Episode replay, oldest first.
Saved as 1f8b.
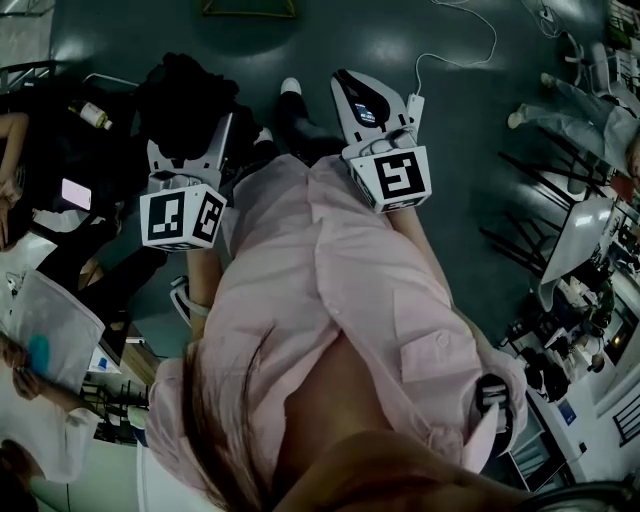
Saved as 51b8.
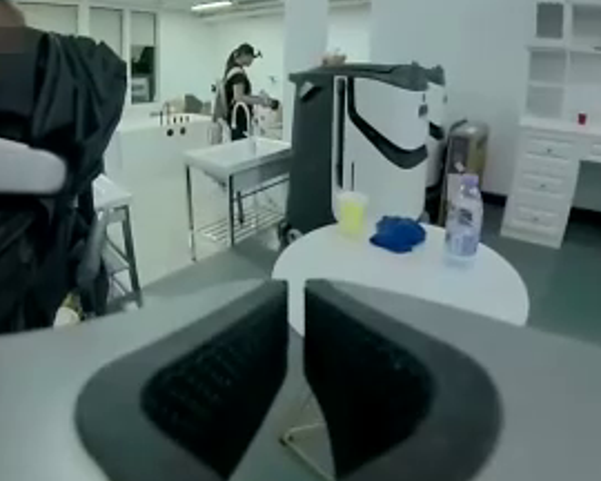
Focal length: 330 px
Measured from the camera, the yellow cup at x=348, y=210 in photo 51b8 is 81 centimetres away.
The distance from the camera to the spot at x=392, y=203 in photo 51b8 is 164 centimetres.
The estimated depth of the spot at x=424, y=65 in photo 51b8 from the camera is 244 centimetres.
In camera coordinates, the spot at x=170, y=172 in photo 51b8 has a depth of 404 centimetres.
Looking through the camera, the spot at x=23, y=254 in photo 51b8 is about 16 centimetres away.
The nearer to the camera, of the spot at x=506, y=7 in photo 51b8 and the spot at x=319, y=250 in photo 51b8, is the spot at x=319, y=250 in photo 51b8.
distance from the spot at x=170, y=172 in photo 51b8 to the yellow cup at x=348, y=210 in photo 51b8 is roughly 374 centimetres
